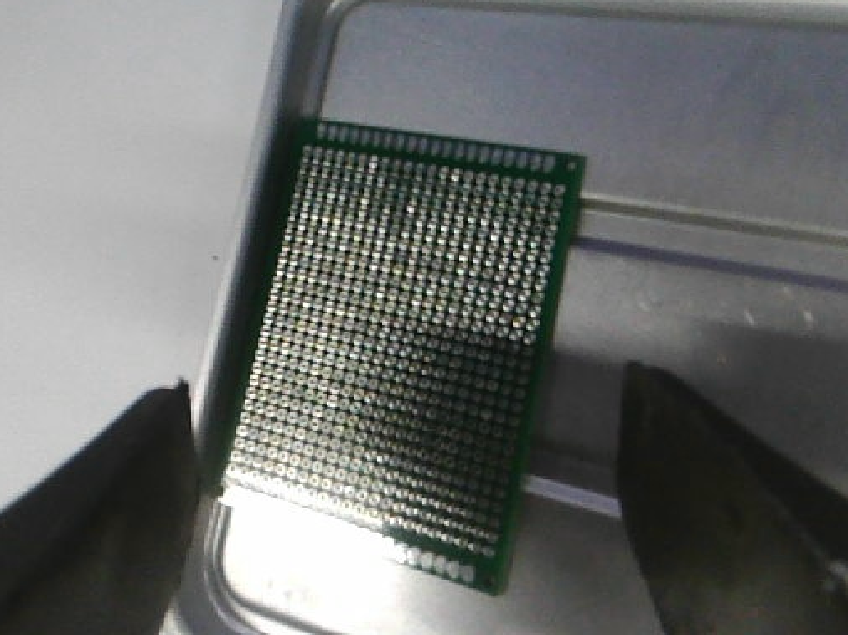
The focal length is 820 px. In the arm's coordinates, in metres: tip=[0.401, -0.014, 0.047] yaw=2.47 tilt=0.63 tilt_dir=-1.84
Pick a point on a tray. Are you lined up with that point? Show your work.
Tray: pixel (739, 86)
Going straight down, the gripper lands at: (469, 427)
Gap right in the image ≈ 0.052 m
Gap up in the image ≈ 0.059 m
Image right, in the arm's axes = (cos(yaw), sin(yaw)) = (cos(2.47), sin(2.47)) = (-0.783, 0.622)
Image up, in the arm's axes = (-sin(yaw), cos(yaw)) = (-0.622, -0.783)
Move = gap right × image right + gap up × image up = 0.052 × (-0.783, 0.622) + 0.059 × (-0.622, -0.783) = (-0.077, -0.014) m
Target = tip + move = (0.401, -0.014) + (-0.077, -0.014) = (0.324, -0.028) m
Length of the move = √((-0.077)² + (-0.014)²) = 0.078 m
Lined up (within 0.02 m)? 0.078 ≥ 0.02, so no
